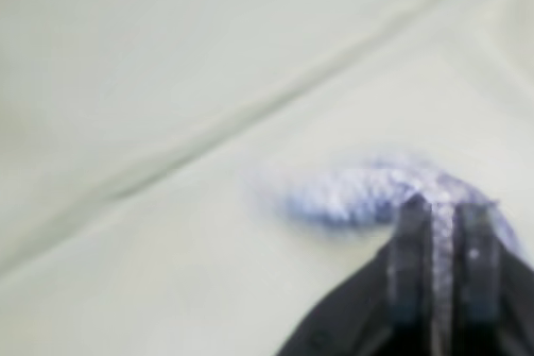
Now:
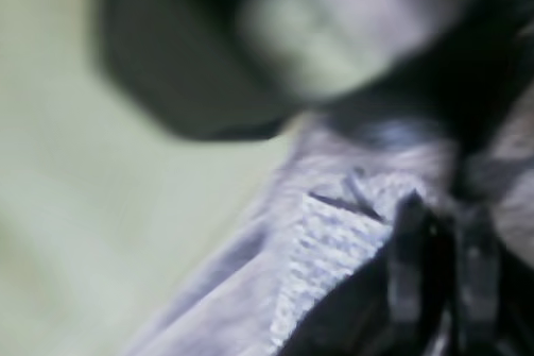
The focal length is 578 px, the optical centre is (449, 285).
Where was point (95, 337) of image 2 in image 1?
out of view
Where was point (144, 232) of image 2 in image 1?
out of view
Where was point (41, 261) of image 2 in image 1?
out of view
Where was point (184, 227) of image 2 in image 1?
out of view
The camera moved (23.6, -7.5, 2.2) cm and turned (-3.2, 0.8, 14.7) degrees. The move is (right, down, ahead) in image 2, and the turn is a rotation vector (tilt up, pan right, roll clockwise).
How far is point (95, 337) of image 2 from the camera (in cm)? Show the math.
Same point in image 1: out of view, so can't triangulate
Depth ≈ 19.0 cm
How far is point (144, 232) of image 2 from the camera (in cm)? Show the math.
Same point in image 1: out of view, so can't triangulate
Depth ≈ 20.3 cm
